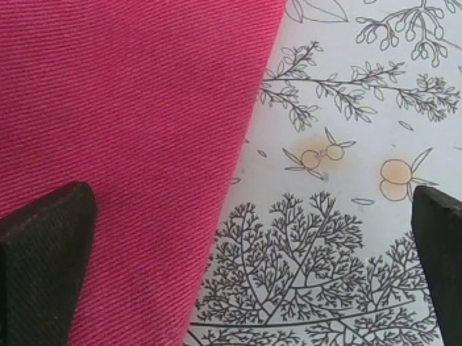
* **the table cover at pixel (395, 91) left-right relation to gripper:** right
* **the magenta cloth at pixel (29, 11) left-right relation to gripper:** left
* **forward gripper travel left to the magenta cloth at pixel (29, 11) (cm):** 4.1
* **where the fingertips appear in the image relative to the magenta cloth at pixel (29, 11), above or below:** below
